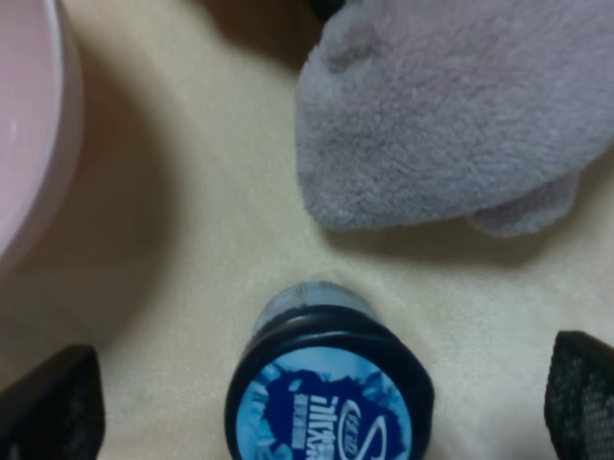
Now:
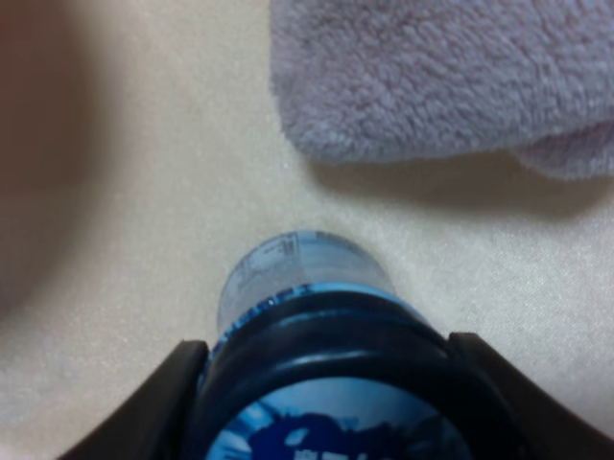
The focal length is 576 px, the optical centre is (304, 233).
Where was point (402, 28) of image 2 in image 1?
[380, 147]
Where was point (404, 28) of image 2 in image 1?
[382, 147]
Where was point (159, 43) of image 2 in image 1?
[215, 150]
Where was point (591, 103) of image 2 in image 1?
[501, 189]
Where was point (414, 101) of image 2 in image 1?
[392, 189]
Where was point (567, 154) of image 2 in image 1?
[500, 220]
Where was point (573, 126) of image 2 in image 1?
[494, 202]
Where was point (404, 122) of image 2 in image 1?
[387, 202]
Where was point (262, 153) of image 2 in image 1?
[289, 225]
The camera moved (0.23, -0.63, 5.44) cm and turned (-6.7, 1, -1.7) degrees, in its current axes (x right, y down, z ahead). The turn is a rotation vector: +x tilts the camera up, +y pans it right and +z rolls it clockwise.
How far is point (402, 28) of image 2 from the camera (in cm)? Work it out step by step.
Match in image 1: (380, 147)
Lens distortion: small
Without the rotation = (380, 147) rotated by (6.7, -1, 1.7) degrees = (375, 79)
Disparity in y = 79 - 28 = 51 px
Pixels from centre = 79 - 233 = -154 px
Depth = (focal length · move down - pixels from centre · move ahead) / disparity = (576 · (-0.63) - (-154) · 5.44) / 51 = (-362.88 - (-837.76)) / 51 = 474.88 / 51 = 9.3 cm
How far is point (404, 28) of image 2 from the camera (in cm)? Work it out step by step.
Match in image 1: (382, 147)
Lens distortion: small
Without the rotation = (382, 147) rotated by (6.7, -1, 1.7) degrees = (377, 79)
Disparity in y = 79 - 28 = 51 px
Pixels from centre = 79 - 233 = -154 px
Depth = (focal length · move down - pixels from centre · move ahead) / disparity = (576 · (-0.63) - (-154) · 5.44) / 51 = (-362.88 - (-837.76)) / 51 = 474.88 / 51 = 9.3 cm
